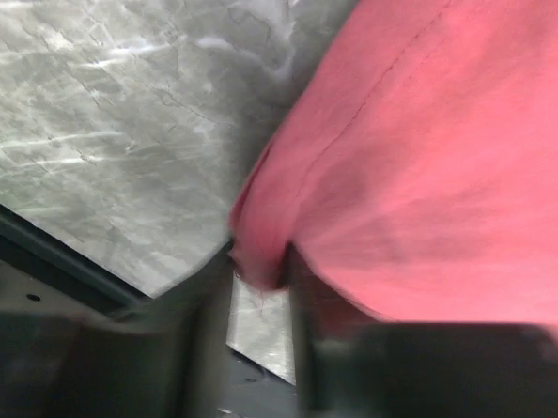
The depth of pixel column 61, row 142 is 0.114 metres.
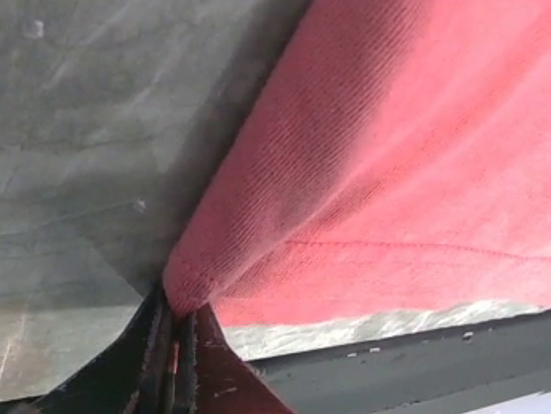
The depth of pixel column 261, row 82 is 0.104 metres.
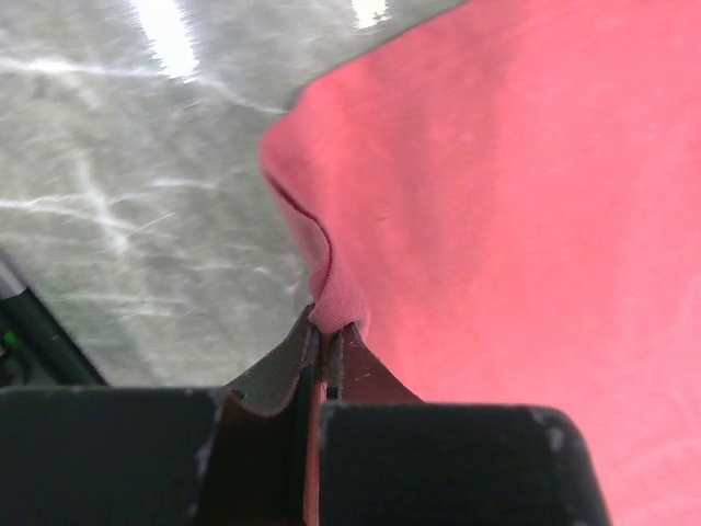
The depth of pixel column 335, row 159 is 0.188 metres.
